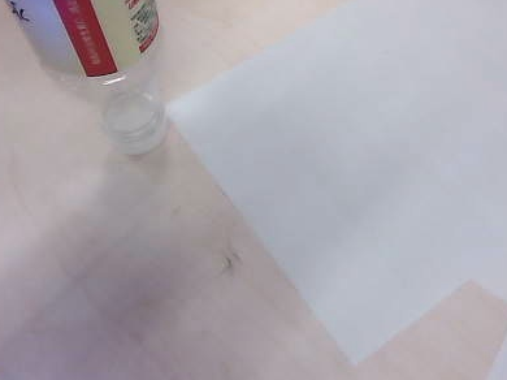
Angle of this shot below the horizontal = 63 deg
